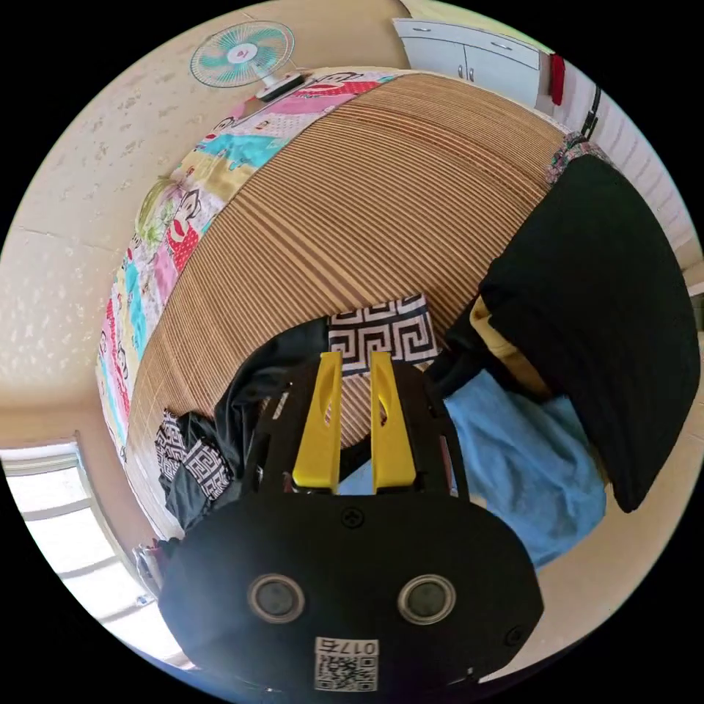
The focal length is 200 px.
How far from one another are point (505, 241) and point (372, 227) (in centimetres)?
18.8

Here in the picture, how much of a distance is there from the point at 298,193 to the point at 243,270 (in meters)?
0.17

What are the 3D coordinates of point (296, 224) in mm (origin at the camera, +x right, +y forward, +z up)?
(-88, 286, 221)

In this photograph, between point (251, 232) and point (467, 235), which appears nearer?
point (467, 235)

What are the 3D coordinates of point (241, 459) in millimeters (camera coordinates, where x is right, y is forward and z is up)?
(-181, 290, -166)

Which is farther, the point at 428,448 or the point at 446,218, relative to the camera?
the point at 446,218

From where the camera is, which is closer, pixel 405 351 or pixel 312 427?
pixel 312 427

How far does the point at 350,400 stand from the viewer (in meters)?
0.26

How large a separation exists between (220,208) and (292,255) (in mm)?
302

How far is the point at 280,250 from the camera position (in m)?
0.29

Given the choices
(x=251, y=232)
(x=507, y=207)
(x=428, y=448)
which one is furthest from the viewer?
(x=251, y=232)

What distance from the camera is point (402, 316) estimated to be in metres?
0.23

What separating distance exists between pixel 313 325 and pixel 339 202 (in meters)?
0.21

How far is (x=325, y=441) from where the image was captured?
0.07m

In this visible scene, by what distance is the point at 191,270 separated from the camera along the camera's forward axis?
1.205ft

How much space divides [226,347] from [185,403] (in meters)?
0.20

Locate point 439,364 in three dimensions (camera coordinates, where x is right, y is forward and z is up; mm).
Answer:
(86, 186, -5)

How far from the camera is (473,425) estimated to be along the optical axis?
0.445ft

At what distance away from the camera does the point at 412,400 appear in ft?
0.28

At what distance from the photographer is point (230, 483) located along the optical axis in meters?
0.31

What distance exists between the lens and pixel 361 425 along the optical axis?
9.89 inches

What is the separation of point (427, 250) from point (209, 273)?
0.41 meters

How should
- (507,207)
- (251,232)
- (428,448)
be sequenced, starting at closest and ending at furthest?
(428,448) < (507,207) < (251,232)
